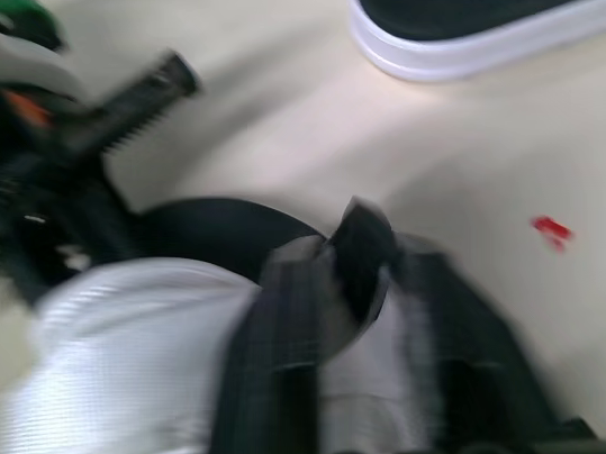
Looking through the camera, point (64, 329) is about 0.099 m away.
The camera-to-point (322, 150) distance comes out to 0.177 m.
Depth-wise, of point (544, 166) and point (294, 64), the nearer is point (544, 166).
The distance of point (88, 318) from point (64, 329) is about 0.006 m.
